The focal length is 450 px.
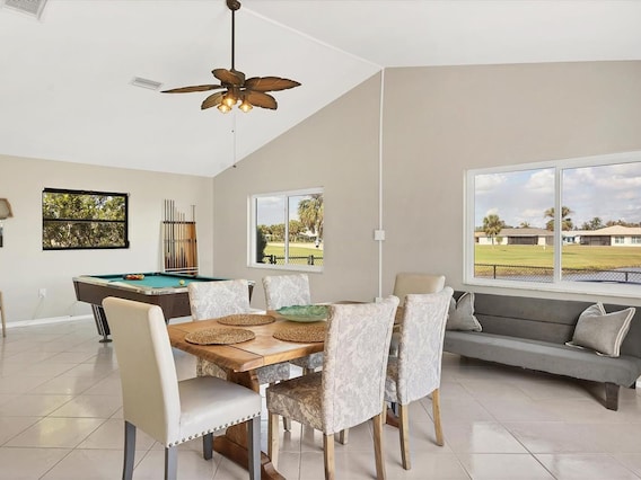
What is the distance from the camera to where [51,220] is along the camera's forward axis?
6.37 metres

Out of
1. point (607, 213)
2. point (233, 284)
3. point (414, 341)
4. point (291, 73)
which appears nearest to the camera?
point (414, 341)

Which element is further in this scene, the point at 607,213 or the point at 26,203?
the point at 26,203

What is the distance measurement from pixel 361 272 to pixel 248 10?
10.8ft

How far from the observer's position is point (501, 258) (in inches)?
190

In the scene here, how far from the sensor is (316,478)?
7.88ft

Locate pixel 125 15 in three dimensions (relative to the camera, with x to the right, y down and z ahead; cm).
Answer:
(-169, -196, 385)

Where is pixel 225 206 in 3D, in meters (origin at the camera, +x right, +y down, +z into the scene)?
(-1.67, -0.58, 7.82)

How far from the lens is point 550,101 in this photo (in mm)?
4366

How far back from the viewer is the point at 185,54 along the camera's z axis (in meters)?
4.57

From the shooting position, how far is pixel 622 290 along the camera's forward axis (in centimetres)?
404

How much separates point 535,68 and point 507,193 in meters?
1.24

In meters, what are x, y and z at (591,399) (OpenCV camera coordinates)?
(2.13, 1.26, 3.60)

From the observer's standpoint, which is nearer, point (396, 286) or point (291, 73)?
point (396, 286)

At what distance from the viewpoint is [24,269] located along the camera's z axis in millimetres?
6050

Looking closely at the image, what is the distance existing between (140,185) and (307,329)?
17.9 feet

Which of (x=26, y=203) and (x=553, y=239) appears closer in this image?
(x=553, y=239)

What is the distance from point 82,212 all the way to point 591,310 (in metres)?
6.59

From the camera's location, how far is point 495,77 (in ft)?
15.4

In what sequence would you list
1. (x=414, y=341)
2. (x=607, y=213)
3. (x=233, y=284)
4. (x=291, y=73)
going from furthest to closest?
(x=291, y=73)
(x=607, y=213)
(x=233, y=284)
(x=414, y=341)

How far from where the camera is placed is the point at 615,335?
3.56 meters

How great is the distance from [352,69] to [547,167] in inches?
98.9

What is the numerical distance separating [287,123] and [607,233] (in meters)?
4.27
